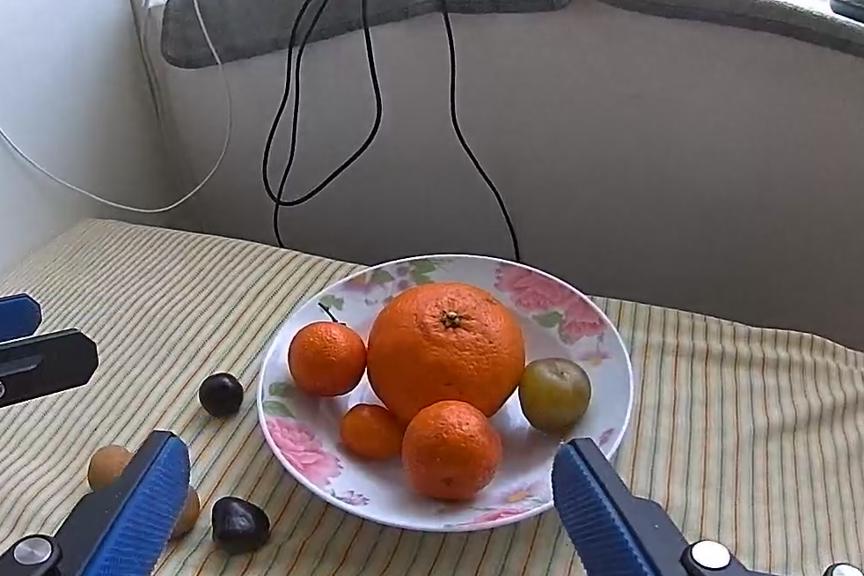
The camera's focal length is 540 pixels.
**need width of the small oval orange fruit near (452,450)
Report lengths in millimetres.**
Around 38 millimetres.

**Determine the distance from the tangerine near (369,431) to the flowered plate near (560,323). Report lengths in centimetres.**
Around 11.9 centimetres.

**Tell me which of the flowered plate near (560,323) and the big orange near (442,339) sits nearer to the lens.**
The big orange.

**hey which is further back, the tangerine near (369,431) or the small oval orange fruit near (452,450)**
The tangerine.

